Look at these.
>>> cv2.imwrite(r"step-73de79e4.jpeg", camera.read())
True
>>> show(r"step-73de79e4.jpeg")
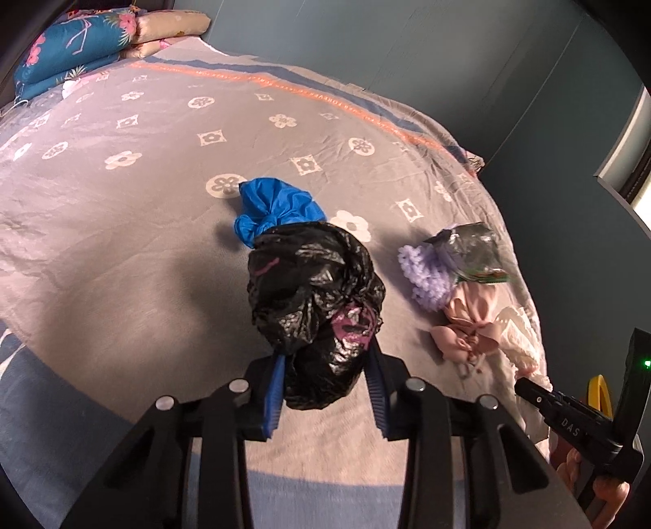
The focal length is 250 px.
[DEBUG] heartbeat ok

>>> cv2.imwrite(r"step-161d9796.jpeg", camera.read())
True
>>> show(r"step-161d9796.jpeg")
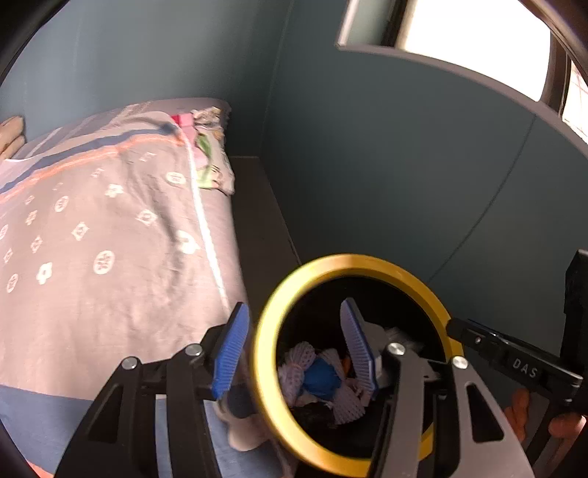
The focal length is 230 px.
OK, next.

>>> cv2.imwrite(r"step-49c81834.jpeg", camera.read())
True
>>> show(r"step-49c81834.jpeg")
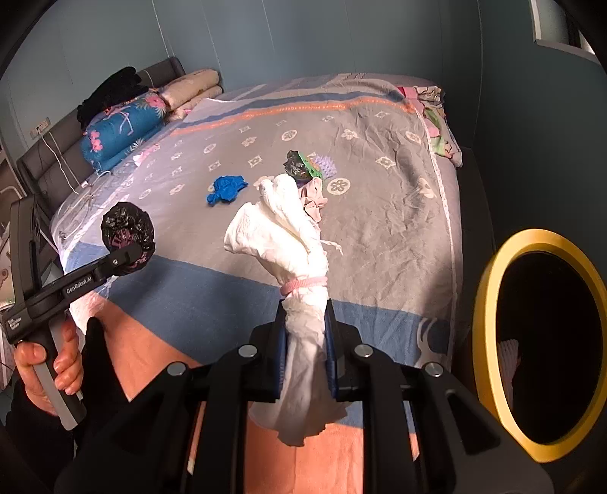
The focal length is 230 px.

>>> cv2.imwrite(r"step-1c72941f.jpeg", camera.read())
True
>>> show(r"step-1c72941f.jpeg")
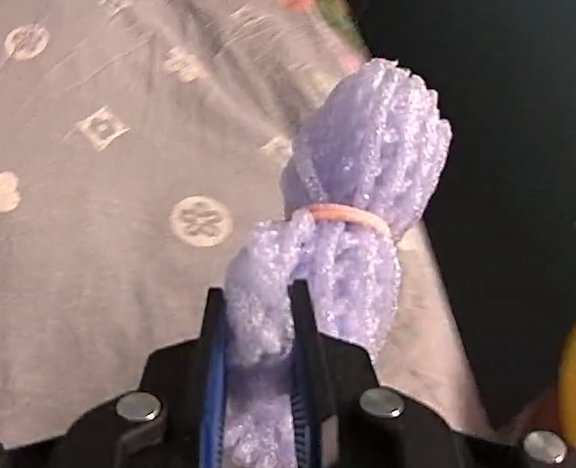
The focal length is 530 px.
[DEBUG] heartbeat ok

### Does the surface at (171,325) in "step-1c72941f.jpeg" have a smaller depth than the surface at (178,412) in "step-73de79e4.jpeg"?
no

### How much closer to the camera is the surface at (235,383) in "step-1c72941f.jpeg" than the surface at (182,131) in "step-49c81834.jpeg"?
75.4 centimetres

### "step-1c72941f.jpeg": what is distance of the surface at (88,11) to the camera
50.5 centimetres

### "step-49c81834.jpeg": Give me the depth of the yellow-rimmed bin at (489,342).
13.3 centimetres

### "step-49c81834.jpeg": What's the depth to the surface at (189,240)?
40.0 centimetres

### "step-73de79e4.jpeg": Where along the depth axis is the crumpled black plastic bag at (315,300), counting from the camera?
9.1 centimetres

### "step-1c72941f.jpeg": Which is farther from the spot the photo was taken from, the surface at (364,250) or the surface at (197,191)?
the surface at (197,191)

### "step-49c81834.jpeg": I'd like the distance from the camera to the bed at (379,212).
34.5 centimetres

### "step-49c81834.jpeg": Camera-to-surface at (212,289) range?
31.1 centimetres

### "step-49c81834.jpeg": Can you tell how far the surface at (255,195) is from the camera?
44.8 centimetres

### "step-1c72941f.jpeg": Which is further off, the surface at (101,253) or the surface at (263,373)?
the surface at (101,253)

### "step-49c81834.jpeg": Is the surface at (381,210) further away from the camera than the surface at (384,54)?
no

